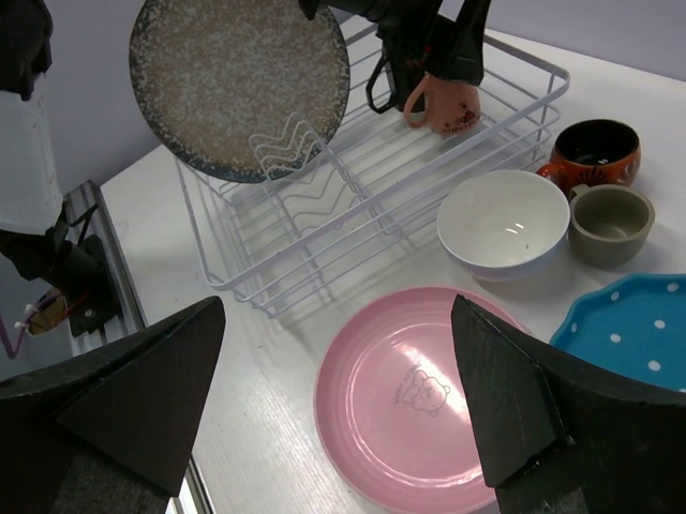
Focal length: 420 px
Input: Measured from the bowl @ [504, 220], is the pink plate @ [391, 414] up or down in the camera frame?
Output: down
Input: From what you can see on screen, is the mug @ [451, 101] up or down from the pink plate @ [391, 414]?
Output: up
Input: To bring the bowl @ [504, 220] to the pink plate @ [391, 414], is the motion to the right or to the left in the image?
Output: left
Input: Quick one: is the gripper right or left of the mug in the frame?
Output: left
